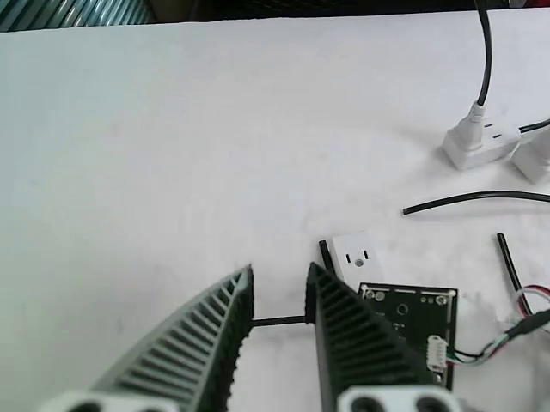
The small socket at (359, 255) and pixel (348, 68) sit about 164mm from each other.
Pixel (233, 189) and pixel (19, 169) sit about 176mm from each other.
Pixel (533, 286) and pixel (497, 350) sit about 47mm from each other.
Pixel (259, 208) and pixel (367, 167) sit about 83mm from each other.
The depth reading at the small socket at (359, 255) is 245mm.
